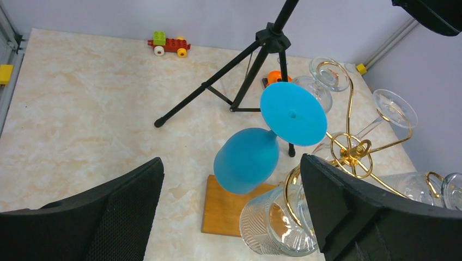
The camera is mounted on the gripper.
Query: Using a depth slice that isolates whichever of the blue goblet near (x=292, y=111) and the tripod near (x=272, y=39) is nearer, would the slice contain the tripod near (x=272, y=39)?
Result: No
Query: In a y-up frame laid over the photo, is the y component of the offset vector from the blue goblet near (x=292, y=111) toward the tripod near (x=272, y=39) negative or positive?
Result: Positive
